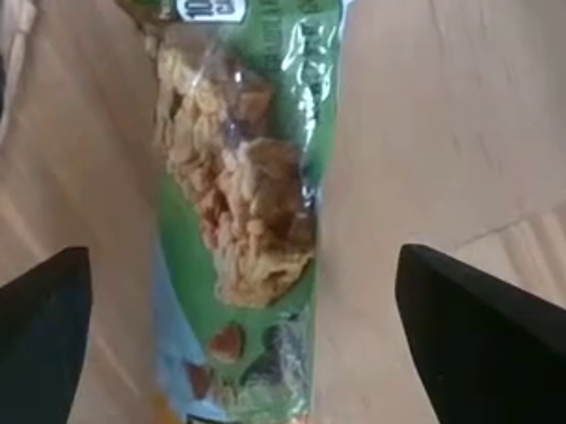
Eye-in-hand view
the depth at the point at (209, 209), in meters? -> 0.099
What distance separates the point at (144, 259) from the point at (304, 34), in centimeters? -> 5.6
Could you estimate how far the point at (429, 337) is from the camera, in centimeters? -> 10.0
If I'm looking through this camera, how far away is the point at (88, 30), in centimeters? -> 11.0
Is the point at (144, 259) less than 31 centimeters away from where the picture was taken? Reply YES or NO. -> YES
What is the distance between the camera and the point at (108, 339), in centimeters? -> 12.9
